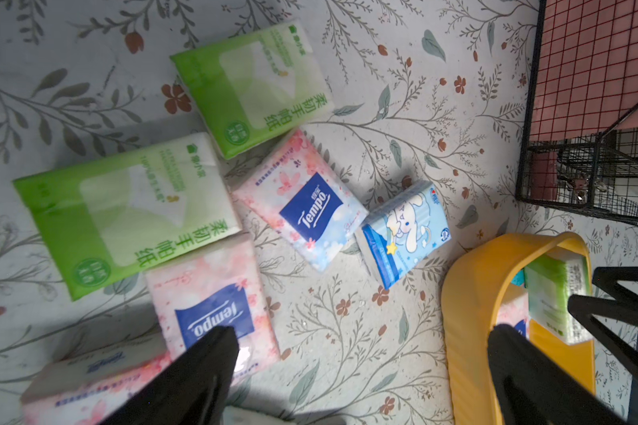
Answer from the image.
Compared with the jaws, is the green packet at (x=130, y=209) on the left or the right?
left
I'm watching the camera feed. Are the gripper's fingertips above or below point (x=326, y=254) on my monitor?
below
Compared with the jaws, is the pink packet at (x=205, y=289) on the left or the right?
left
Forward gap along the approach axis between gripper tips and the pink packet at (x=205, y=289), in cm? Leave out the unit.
4
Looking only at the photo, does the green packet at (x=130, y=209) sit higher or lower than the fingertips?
higher
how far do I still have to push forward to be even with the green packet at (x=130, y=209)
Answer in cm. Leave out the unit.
4
